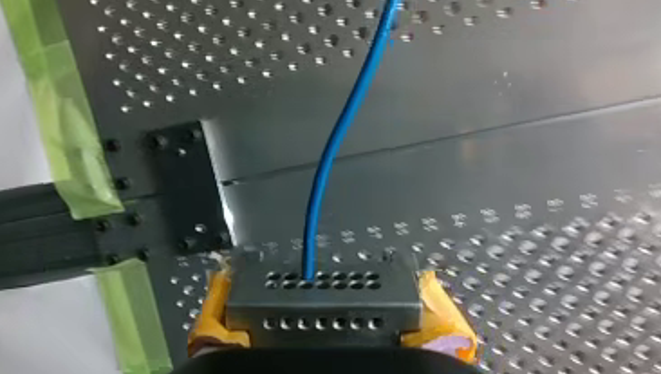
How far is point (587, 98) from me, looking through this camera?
Estimated at 344 millimetres.
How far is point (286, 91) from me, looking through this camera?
Estimated at 387 millimetres.
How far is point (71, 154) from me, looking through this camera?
Estimated at 431 millimetres.
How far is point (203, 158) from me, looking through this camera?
Estimated at 406 millimetres.
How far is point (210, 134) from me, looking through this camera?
Estimated at 405 millimetres.
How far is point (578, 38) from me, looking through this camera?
Estimated at 339 millimetres.
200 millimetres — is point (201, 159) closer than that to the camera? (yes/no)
No
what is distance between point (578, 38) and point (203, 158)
The distance is about 263 millimetres.
